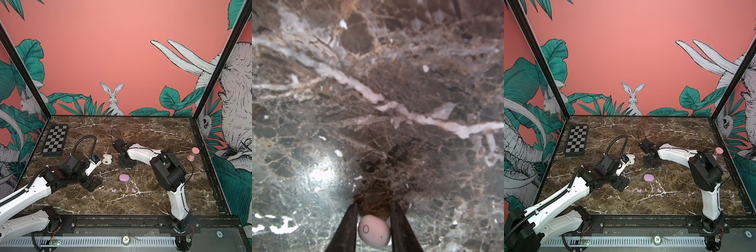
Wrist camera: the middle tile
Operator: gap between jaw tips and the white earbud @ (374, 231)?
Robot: 1.1 cm
